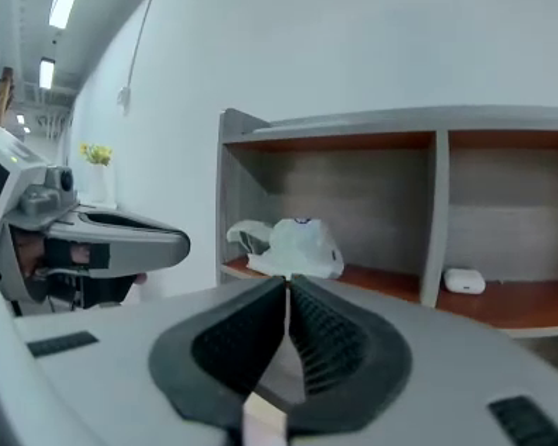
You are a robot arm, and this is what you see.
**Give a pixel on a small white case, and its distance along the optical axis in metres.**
(462, 280), 0.24 m

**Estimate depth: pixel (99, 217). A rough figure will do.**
Roughly 0.16 m.

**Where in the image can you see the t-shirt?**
This photo doesn't show any t-shirt.

